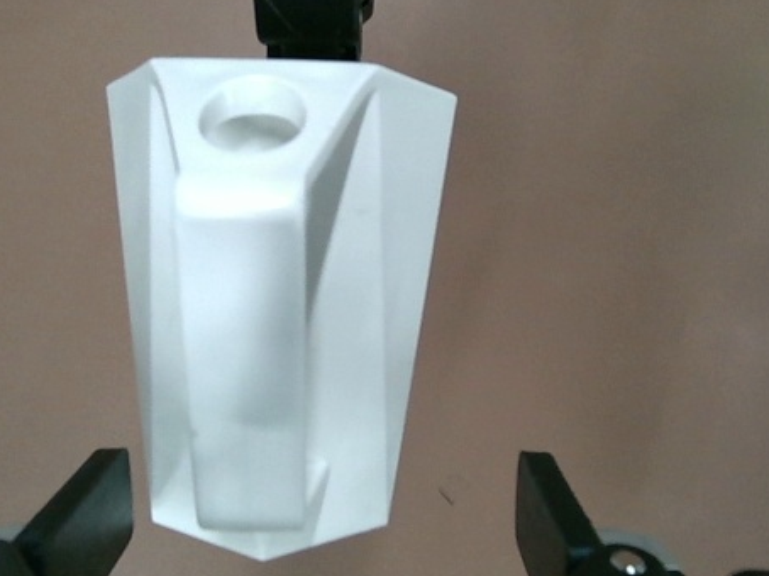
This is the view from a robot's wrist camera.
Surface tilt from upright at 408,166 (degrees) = 40
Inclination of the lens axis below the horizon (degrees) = 83
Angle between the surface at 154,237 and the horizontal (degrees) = 57
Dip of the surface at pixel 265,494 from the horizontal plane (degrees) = 24
